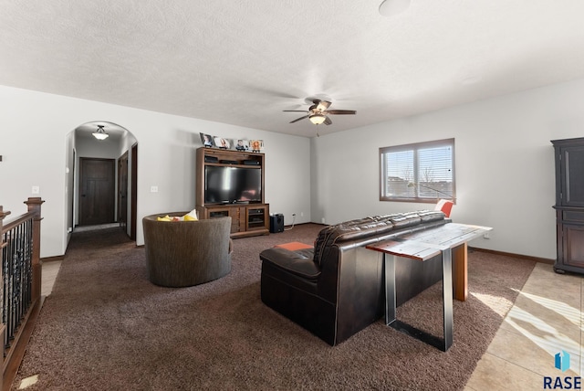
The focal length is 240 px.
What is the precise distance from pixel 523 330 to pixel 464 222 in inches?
113

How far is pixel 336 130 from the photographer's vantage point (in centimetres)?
642

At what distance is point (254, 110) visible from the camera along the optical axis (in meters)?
4.71

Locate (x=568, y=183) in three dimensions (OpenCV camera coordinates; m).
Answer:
(3.64, -0.16, 3.18)

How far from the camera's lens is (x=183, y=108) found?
4594 mm

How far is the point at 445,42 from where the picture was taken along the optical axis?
8.36 ft

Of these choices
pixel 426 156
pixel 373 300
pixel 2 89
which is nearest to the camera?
pixel 373 300

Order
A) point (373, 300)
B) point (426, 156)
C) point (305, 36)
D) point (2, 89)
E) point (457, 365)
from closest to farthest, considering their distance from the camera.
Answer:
point (457, 365) → point (373, 300) → point (305, 36) → point (2, 89) → point (426, 156)

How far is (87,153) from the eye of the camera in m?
7.21

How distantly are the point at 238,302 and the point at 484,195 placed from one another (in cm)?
444

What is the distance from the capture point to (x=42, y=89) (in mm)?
3680

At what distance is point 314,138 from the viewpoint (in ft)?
24.0

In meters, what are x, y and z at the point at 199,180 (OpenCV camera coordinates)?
(-1.98, -0.32, 5.14)

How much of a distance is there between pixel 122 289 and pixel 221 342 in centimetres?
169

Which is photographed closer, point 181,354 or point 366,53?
point 181,354

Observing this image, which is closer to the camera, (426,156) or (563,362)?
(563,362)

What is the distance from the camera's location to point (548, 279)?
3037 mm

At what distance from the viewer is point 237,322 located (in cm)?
208

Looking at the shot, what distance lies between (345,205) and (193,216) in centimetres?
420

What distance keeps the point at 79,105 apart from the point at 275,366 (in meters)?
5.00

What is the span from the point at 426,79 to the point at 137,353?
4416 mm

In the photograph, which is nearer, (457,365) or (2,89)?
(457,365)

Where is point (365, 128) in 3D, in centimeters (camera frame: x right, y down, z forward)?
(183, -167, 600)
